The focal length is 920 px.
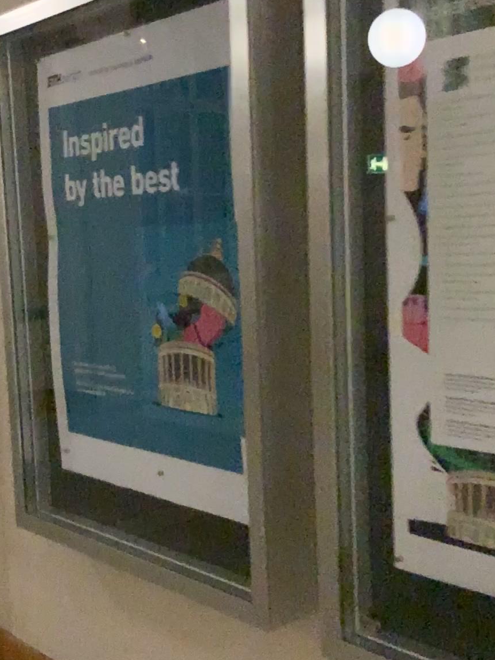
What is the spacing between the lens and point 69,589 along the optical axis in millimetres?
2901

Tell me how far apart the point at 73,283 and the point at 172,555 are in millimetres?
798

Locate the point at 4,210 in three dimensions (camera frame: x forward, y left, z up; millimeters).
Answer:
(2718, 728, 358)

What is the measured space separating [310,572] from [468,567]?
1.23ft

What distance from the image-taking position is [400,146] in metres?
1.72

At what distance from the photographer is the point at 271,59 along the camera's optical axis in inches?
77.3

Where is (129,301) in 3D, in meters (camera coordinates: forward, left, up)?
(2.39, 0.31, 0.08)

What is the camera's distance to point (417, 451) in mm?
1762

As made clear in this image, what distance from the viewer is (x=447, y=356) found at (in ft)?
5.58

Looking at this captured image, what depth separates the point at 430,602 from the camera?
1.78 m

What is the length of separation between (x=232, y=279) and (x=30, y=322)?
847 mm

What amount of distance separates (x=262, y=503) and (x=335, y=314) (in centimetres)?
48

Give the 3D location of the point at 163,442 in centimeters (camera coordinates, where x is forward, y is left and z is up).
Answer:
(235, 22, -29)

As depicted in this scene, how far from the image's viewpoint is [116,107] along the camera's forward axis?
7.68 feet

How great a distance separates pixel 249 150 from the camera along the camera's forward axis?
2.00 meters

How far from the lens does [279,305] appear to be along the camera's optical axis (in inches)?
77.3
